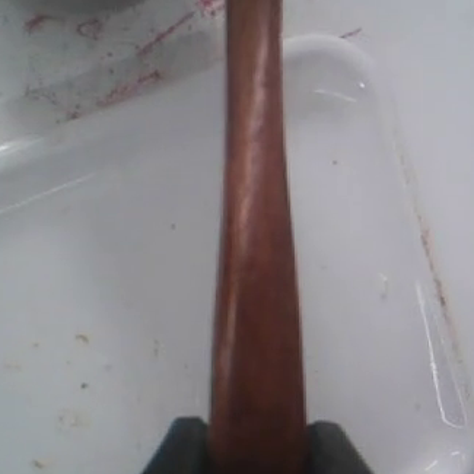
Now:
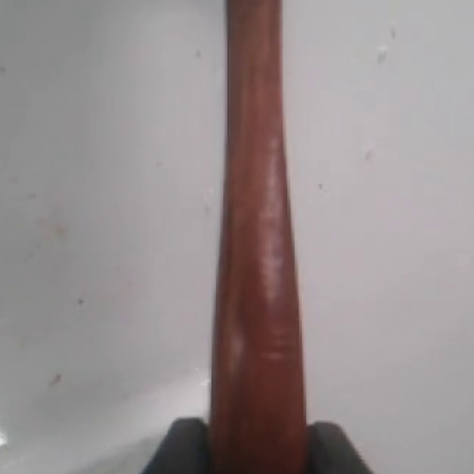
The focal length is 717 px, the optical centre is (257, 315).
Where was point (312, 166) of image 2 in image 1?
[468, 218]
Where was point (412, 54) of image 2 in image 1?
out of view
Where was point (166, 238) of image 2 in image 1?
[339, 324]
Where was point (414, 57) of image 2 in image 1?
out of view
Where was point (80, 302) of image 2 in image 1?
hidden
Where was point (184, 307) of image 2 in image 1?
[375, 385]
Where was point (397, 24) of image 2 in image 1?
out of view
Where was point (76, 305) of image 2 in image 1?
hidden
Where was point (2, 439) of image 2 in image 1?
out of view
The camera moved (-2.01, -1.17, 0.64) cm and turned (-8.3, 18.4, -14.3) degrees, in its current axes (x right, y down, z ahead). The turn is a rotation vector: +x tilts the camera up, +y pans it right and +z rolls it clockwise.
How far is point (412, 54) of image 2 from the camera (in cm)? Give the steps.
In image 1: out of view, so can't triangulate
Depth ≈ 30.9 cm
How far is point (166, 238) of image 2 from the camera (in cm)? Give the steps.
In image 1: (339, 324)
Lens distortion: small
Corrected for the turn = (339, 324) rotated by (8.3, -18.4, 14.3) degrees = (116, 210)
Shift in x = 116 − 166 = -50 px
Pixels from centre = 116 − 257 = -141 px
Depth = (focal length × move right − pixels from centre × move ahead) / shift = (717 × (-2.01) − (-141) × 0.64) / (-50) = (-1441.17 − (-90.24)) / (-50) = -1350.93 / (-50) = 27.0 cm
